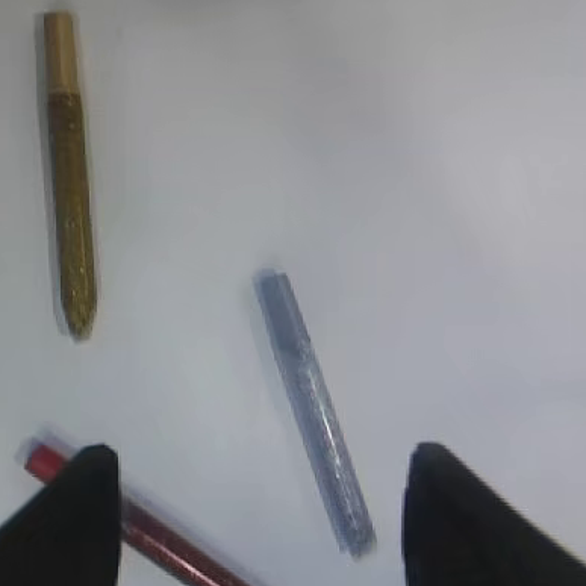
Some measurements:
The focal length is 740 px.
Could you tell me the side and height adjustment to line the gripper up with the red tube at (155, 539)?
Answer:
Left: 4.2 cm / down: 13.0 cm
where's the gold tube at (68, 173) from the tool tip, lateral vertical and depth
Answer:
Left: 7.7 cm / up: 1.2 cm / forward: 19.7 cm
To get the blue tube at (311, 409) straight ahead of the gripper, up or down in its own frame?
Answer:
Down
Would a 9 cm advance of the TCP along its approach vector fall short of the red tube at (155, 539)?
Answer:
Yep
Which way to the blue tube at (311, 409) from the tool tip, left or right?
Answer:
Right
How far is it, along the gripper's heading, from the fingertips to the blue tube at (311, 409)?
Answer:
19.2 cm
